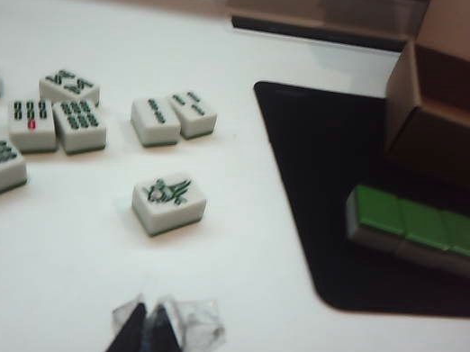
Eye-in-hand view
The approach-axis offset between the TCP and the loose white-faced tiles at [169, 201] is 16.4 centimetres.
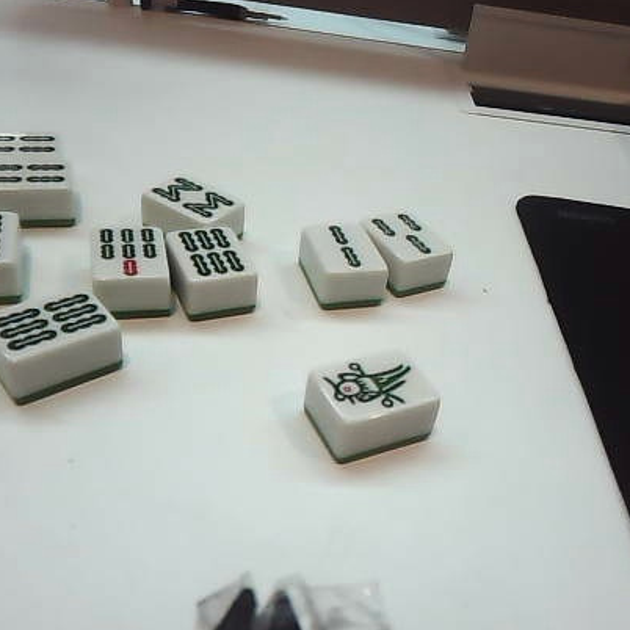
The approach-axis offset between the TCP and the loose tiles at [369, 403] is 15.6 centimetres.
